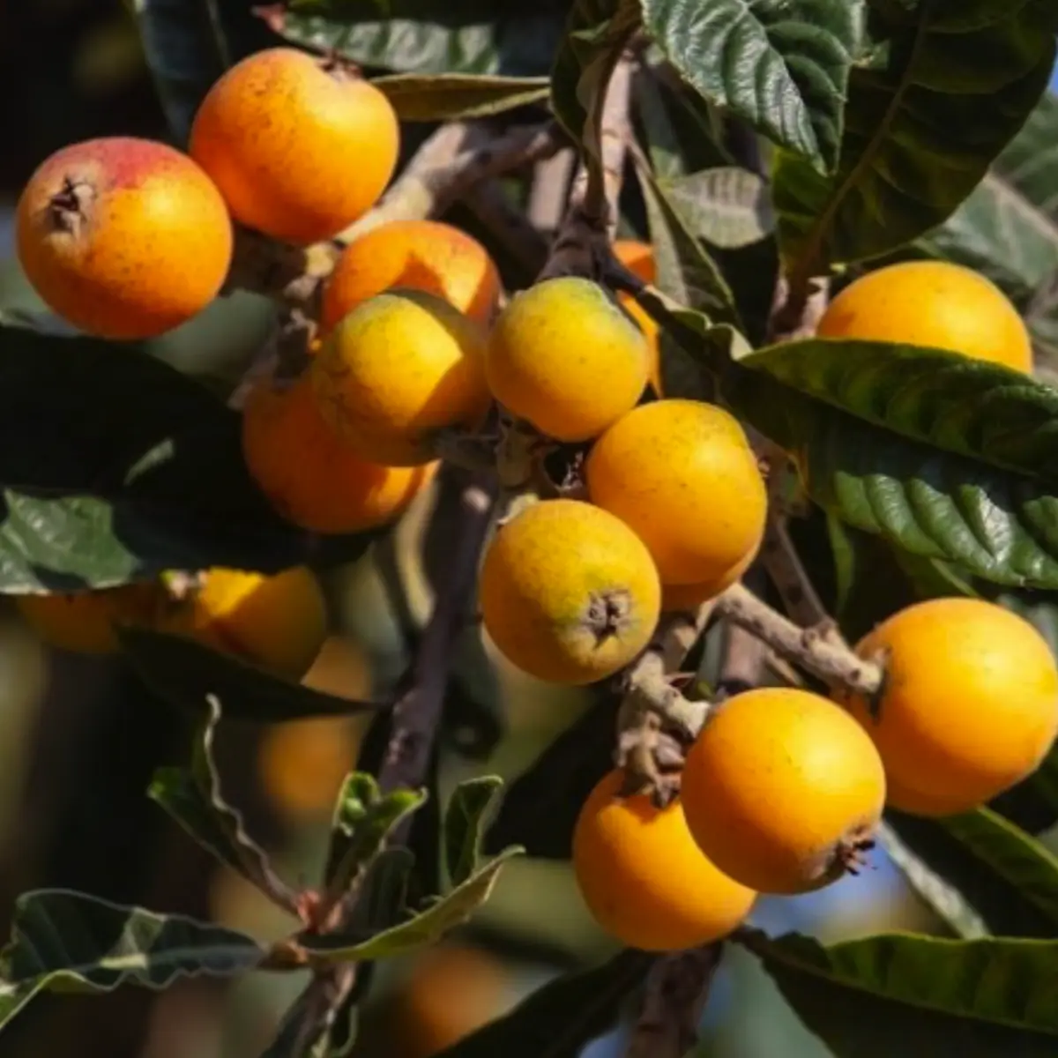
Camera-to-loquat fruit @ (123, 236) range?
23.0 inches
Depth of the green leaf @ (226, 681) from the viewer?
25.4 inches
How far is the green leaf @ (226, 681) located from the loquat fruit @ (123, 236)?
4.1 inches
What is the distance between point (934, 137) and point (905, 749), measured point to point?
4.5 inches
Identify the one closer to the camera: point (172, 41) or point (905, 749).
point (905, 749)
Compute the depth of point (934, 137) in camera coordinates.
23.5 inches
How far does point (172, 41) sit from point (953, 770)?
9.4 inches
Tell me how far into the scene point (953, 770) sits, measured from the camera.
22.3 inches
